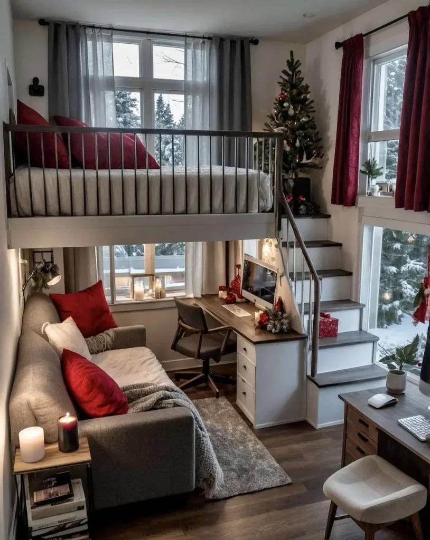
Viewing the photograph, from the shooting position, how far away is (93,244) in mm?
3102

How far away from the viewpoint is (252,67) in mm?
4801

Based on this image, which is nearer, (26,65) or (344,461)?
(344,461)

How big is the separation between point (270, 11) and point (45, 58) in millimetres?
1931

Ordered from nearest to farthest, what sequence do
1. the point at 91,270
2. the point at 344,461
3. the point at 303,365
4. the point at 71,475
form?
the point at 71,475
the point at 344,461
the point at 303,365
the point at 91,270

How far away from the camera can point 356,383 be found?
12.1ft

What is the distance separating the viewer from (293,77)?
442cm

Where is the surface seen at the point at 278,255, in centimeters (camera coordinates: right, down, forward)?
(49, -11, 384)

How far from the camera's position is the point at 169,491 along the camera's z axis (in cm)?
272

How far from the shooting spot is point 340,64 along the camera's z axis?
4.31m

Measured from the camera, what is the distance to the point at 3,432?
225 cm

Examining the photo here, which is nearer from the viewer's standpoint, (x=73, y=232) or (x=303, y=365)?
(x=73, y=232)

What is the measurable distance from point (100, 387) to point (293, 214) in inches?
103

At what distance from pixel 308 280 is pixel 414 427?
74.5 inches

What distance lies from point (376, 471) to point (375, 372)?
4.81ft

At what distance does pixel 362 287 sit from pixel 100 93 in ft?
9.29

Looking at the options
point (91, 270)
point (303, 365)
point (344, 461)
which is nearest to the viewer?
point (344, 461)

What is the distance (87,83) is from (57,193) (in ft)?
5.68

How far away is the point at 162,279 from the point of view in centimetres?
489

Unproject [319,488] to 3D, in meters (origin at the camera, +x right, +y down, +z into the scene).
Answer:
(0.63, 1.32, 2.97)

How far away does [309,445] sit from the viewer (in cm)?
346

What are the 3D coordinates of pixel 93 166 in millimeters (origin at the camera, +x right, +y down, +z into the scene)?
(-852, -723, 3447)
